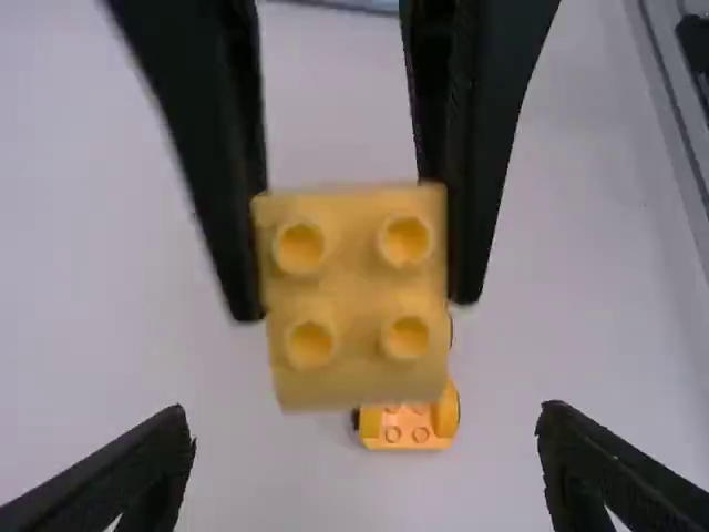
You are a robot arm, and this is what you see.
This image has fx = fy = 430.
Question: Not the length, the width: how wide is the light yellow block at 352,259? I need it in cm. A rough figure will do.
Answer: 3 cm wide.

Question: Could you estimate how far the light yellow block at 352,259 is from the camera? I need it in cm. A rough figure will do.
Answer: That's 7 cm.

